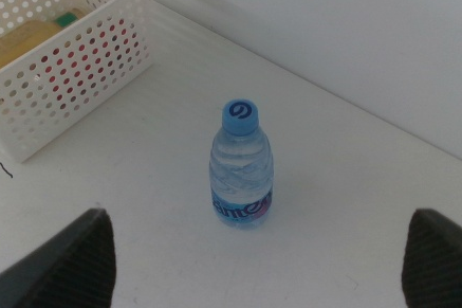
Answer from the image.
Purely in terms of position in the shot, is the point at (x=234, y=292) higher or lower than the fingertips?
lower

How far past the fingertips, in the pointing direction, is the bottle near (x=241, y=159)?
28.0 cm

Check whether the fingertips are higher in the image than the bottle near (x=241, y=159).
no

